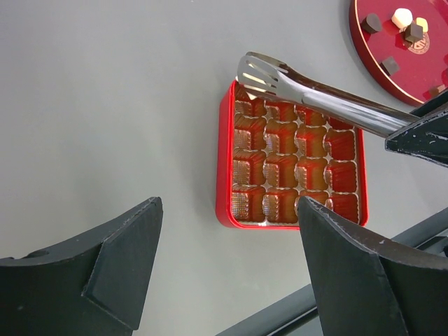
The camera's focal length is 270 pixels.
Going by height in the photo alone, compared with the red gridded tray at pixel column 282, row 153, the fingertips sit lower.
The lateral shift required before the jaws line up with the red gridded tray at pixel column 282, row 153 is 7.2 cm right.
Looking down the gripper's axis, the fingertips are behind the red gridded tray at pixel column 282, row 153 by 17.5 cm.
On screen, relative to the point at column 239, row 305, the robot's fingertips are higher.
